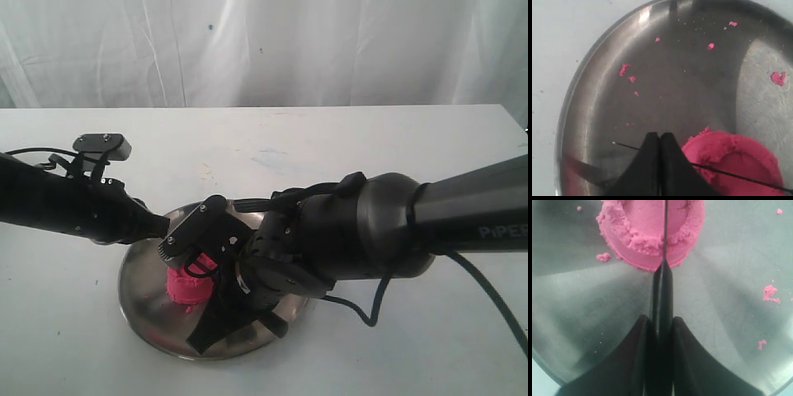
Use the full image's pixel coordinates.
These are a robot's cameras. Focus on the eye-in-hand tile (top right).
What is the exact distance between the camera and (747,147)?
0.172 metres

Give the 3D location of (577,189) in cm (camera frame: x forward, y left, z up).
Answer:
(16.1, 5.3, -5.7)

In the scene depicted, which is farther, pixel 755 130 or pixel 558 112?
pixel 755 130

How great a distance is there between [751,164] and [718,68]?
0.091 meters

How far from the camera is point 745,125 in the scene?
0.217 meters

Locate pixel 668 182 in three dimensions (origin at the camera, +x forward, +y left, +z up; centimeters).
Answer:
(7.8, -0.2, -2.6)

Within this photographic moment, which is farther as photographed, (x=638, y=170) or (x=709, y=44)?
(x=709, y=44)

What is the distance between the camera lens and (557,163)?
0.535ft

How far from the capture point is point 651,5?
0.210 metres

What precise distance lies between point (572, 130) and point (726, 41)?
161 millimetres

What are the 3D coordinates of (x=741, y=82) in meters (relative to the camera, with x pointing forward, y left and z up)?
(0.231, -0.072, 0.014)

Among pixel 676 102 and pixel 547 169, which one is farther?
pixel 676 102

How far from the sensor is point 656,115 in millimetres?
196

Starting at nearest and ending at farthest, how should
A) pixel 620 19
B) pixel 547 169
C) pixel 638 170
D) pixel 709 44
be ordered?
pixel 638 170, pixel 547 169, pixel 620 19, pixel 709 44

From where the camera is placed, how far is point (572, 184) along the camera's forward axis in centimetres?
16.1

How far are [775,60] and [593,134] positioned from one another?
18.9 cm

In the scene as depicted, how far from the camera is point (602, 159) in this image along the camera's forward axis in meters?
0.173

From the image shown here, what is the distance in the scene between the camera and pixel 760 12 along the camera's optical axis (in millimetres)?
251

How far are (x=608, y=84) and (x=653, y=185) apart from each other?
0.402 feet

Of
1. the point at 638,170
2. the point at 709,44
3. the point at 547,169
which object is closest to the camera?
the point at 638,170

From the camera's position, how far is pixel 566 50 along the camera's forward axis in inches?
7.44

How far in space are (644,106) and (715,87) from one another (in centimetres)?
6.7

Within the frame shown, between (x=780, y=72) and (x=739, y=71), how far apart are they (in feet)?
0.156
